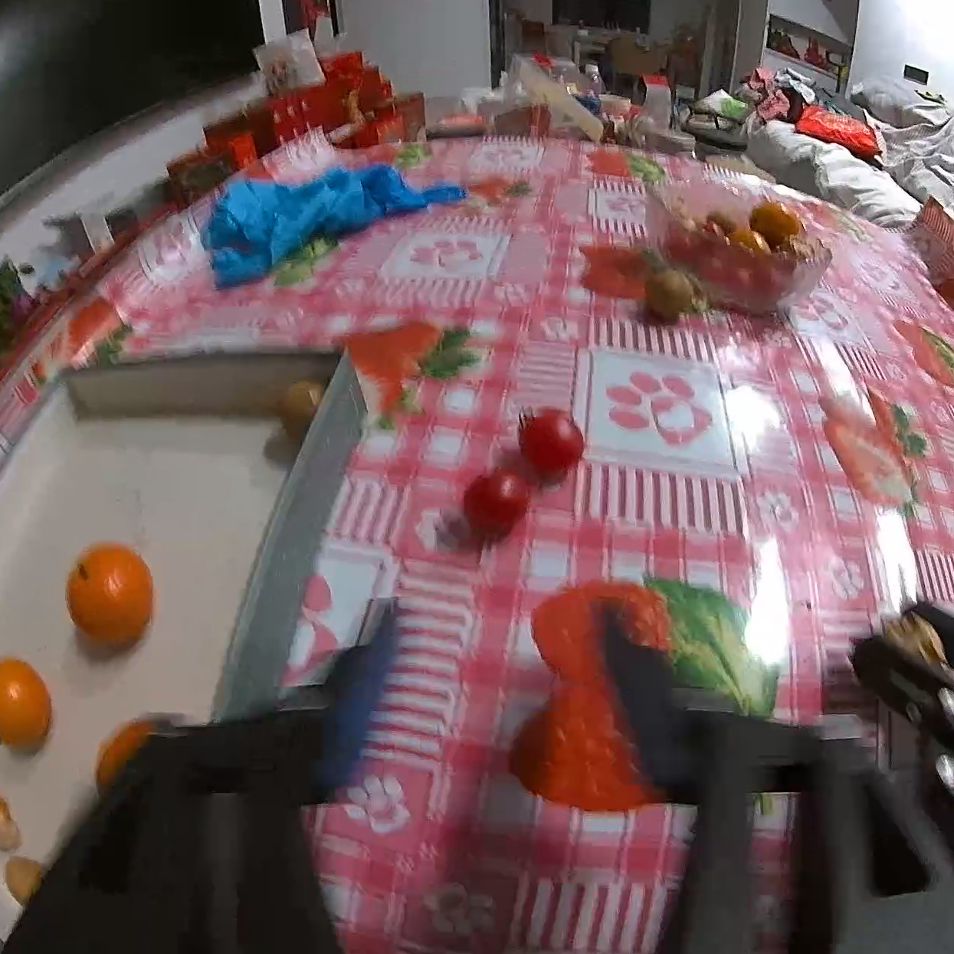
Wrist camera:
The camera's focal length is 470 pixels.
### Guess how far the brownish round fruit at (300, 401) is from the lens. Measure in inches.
6.6 inches

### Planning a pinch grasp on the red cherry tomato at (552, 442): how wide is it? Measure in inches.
0.9 inches

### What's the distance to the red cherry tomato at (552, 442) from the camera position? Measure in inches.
6.6 inches

